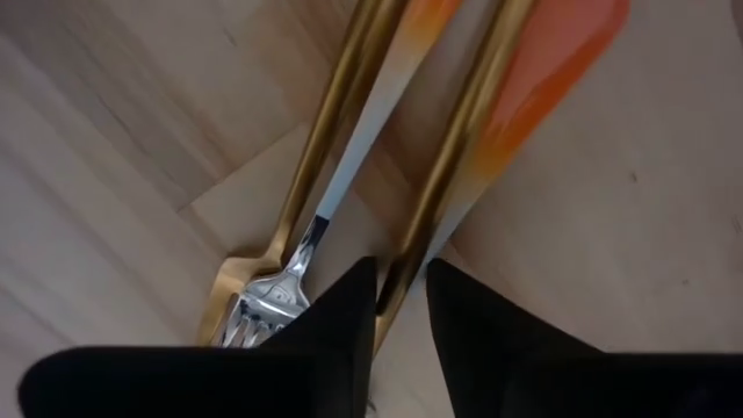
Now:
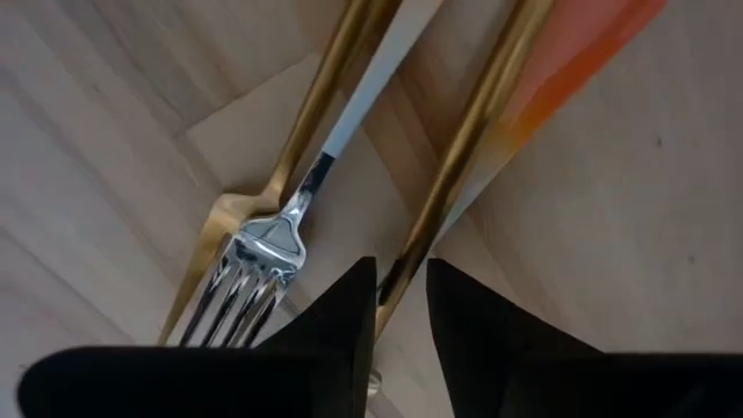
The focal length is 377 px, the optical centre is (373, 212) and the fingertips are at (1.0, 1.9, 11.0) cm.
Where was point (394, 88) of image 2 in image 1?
[377, 148]
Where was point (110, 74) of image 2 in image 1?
[117, 157]
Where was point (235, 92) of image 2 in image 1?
[232, 165]
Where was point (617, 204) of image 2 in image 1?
[600, 233]
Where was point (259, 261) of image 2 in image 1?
[264, 320]
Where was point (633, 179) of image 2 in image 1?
[613, 210]
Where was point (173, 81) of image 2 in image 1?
[176, 161]
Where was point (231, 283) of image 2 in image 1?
[240, 342]
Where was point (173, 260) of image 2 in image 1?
[183, 321]
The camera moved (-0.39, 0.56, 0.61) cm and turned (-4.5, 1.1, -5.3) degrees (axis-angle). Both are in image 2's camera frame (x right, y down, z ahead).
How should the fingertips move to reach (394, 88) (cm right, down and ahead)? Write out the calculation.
In image 1: (377, 148)
Lens distortion: small
Without the rotation = (377, 148) rotated by (4.5, -1.1, 5.3) degrees = (377, 117)
Parallax in y = 117 - 88 = 29 px
Pixels from centre = 117 - 212 = -95 px
Depth = (focal length · move down - pixels from centre · move ahead) / parallax = (377 · 0.56 - (-95) · 0.61) / 29 = (211.12 - (-57.95)) / 29 = 269.07 / 29 = 9.3 cm
Right of the camera = (x - centre x) · depth / focal length = (394 - 373) · 9.3 / 377 = 0.5 cm
Down from the camera = (y - centre y) · depth / focal length = (88 - 212) · 9.3 / 377 = -3.1 cm
From the fingertips = (right, down, depth) - fingertips = (0.5, -3.1, 9.3) - (1.0, 1.9, 11.0) = (-0.5, -5.0, -1.7) cm
Between the fingers? no
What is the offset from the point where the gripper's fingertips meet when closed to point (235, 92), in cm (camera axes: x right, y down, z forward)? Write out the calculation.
In image 1: (232, 165)
Lens distortion: small
Without the rotation = (232, 165) rotated by (4.5, -1.1, 5.3) degrees = (228, 121)
Parallax in y = 121 - 92 = 29 px
Pixels from centre = 121 - 212 = -91 px
Depth = (focal length · move down - pixels from centre · move ahead) / parallax = (377 · 0.56 - (-91) · 0.61) / 29 = (211.12 - (-55.51)) / 29 = 266.63 / 29 = 9.2 cm
Right of the camera = (x - centre x) · depth / focal length = (235 - 373) · 9.2 / 377 = -3.4 cm
Down from the camera = (y - centre y) · depth / focal length = (92 - 212) · 9.2 / 377 = -2.9 cm
From the fingertips = (right, down, depth) - fingertips = (-3.4, -2.9, 9.2) - (1.0, 1.9, 11.0) = (-4.4, -4.8, -1.8) cm
Between the fingers? no
